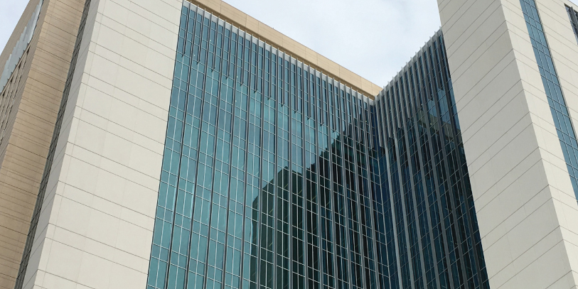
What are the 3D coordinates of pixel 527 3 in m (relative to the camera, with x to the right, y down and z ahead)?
(23.48, -13.89, 74.89)

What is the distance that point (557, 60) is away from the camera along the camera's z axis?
71273 mm

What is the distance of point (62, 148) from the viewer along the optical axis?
61.1 m

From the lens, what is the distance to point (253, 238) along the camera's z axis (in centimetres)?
6988

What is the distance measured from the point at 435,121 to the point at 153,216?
103 feet

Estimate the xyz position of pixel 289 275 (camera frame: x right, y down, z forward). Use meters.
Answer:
(0.08, 11.91, 70.51)

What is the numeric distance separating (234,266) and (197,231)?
4.46 meters

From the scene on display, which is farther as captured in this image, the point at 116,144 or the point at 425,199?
the point at 425,199

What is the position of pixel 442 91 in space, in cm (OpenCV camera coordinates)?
(1579, -541, 7878)

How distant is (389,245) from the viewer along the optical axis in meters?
79.1

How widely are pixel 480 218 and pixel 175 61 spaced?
3262cm

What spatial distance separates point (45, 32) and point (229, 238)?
26609 millimetres

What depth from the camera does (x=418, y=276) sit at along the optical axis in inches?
2866

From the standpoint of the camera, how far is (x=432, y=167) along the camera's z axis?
76.0m

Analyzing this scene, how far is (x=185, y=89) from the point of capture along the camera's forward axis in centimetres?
7457

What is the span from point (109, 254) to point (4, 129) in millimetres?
22373

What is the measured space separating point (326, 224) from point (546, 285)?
2724 centimetres

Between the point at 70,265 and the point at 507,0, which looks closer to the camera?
the point at 70,265

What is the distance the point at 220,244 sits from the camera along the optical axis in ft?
220

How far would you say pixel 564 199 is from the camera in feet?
191

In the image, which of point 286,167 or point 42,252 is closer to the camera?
point 42,252
